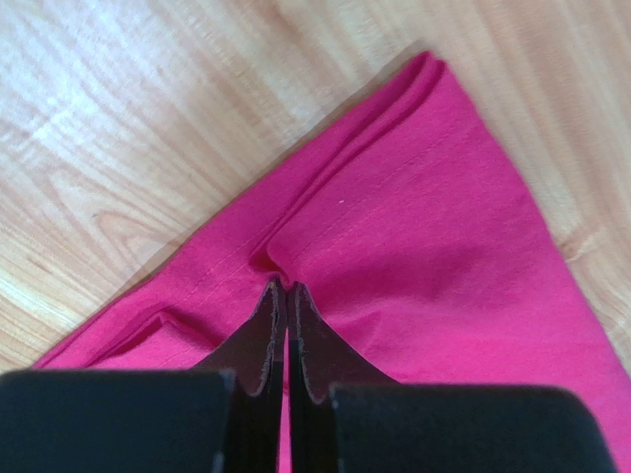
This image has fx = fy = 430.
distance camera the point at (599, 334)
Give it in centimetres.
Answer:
22.2 centimetres
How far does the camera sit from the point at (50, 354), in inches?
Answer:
6.2 inches
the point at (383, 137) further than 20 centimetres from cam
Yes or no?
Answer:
no
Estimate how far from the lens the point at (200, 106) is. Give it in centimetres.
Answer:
12.9 centimetres
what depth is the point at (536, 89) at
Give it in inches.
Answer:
5.9 inches
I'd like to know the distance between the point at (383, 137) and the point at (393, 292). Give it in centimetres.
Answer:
6.6 centimetres
